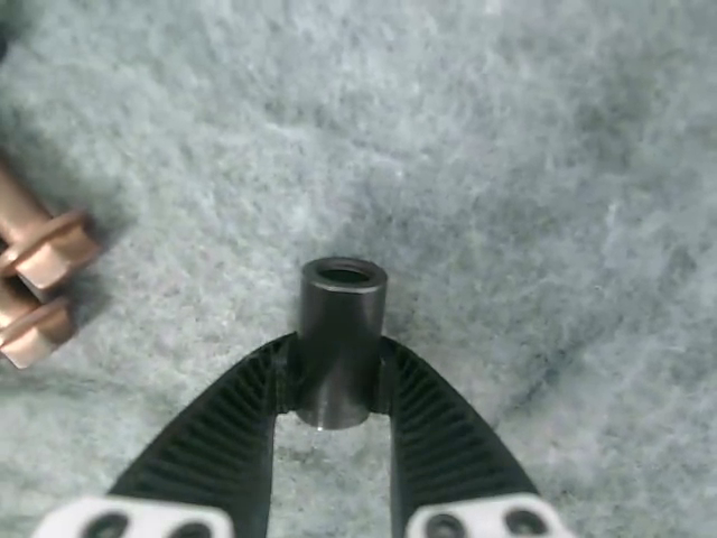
Question: I'm curious how long the sleeve is.
Answer: roughly 3.7 cm

Question: Let's figure out how wide the sleeve is.
Answer: roughly 1.7 cm

Question: How far is the sleeve from me, looking through this camera?
Answer: roughly 9.9 cm

